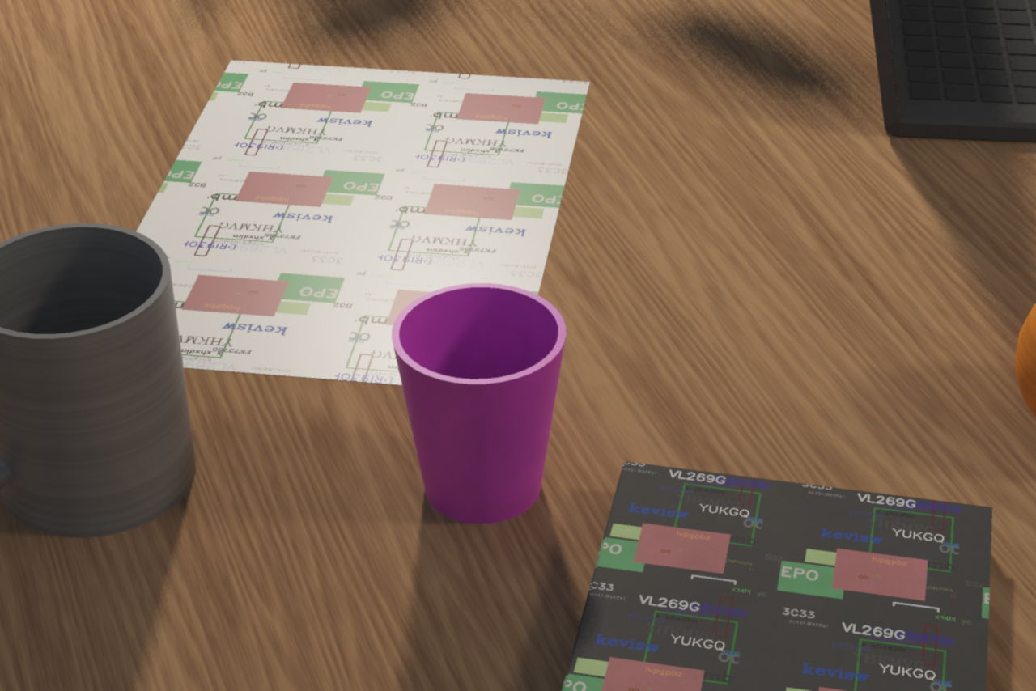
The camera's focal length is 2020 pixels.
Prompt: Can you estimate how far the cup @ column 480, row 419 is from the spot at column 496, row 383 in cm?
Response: ~2.0 cm

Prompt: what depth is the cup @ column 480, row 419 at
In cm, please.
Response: ~79.8 cm

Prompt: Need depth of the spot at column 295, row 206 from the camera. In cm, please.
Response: ~104.5 cm

